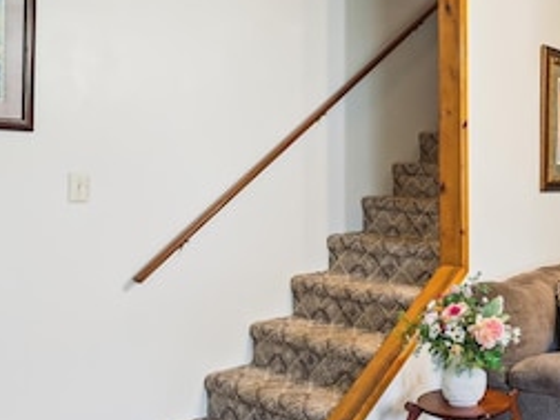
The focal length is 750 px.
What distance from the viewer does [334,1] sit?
13.0 feet

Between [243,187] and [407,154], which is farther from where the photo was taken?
[407,154]

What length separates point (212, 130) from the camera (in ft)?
11.4

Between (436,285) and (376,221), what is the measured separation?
104 centimetres

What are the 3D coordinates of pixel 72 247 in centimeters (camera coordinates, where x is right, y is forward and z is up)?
(-76, 309, -15)

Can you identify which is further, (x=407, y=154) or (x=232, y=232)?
(x=407, y=154)

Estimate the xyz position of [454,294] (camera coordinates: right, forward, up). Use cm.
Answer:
(64, 267, -31)

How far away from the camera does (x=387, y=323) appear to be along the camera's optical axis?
3242 millimetres

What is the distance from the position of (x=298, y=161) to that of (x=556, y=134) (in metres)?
1.32

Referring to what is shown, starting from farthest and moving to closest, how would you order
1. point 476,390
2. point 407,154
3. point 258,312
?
point 407,154 → point 258,312 → point 476,390

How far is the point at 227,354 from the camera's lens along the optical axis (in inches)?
140

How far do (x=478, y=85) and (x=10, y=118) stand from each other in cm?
181

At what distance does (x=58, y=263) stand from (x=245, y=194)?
891 millimetres

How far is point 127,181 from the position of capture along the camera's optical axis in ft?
10.6

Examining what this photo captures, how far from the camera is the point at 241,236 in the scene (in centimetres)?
358

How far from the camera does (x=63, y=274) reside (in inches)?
121

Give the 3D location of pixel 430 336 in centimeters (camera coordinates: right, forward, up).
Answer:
(53, 261, -45)

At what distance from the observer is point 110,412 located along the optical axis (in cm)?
320

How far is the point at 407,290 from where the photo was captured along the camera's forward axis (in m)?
3.30

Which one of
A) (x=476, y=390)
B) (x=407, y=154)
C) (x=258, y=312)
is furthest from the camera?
(x=407, y=154)

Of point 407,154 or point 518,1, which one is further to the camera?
point 407,154

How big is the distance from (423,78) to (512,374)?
7.43 ft

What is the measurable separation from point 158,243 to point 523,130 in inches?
67.8
